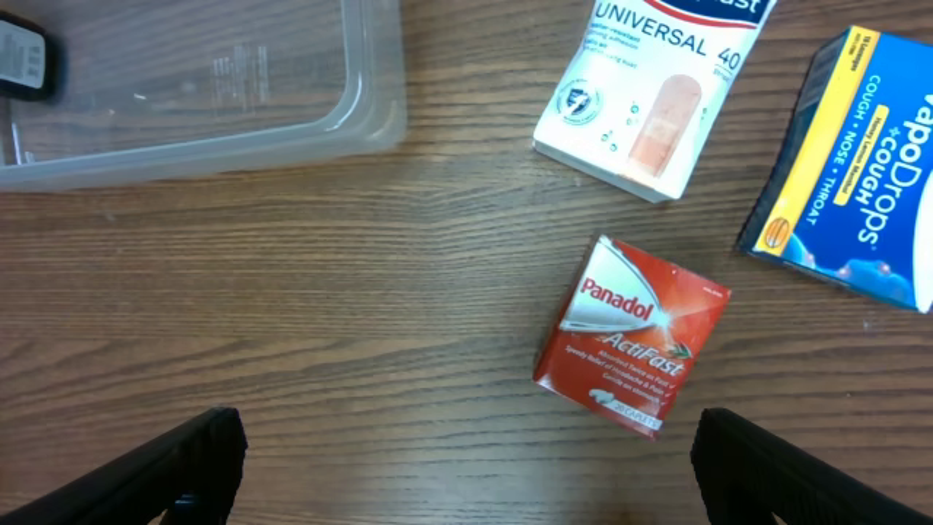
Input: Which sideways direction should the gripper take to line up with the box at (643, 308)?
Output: right
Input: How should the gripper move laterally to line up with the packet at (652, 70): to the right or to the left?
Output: right
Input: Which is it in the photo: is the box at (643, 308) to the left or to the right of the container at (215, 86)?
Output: right
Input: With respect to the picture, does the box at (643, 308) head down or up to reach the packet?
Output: up
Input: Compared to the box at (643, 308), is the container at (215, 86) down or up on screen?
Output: up
